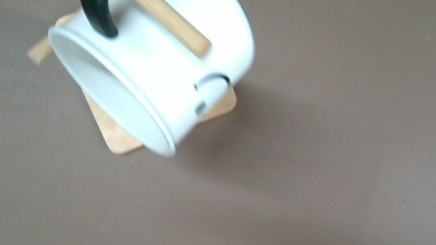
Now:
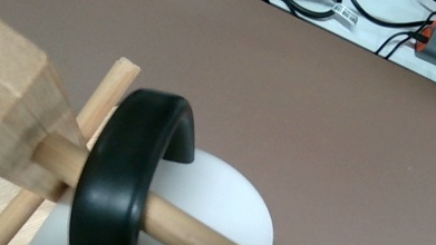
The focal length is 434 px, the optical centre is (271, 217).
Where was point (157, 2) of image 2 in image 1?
out of view
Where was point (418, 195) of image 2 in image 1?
[435, 63]
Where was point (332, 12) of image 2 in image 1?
out of view
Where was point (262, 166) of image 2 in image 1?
[289, 33]
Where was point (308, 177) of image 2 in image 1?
[329, 43]
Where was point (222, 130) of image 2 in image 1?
[254, 0]
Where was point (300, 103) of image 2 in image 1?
out of view
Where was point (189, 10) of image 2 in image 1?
out of view
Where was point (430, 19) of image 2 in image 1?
out of view
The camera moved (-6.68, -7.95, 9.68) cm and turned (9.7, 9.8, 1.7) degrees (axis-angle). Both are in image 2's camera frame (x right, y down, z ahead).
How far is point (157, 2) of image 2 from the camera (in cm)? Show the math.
Same point in image 1: out of view, so can't triangulate
Depth ≈ 43.0 cm
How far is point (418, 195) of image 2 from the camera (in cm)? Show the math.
Same point in image 1: (435, 63)
Lens distortion: small
With the camera's turn undone = (435, 63) rotated by (-9.7, -9.8, -1.7) degrees = (346, 144)
Disparity in x = 346 - 418 = -72 px
Pixels from centre = 346 - 271 = 75 px
Depth = (focal length × move right - pixels from centre × move ahead) / disparity = (434 × (-6.68) - 75 × 9.68) / (-72) = (-2899.12 - 726) / (-72) = -3625.12 / (-72) = 50.3 cm
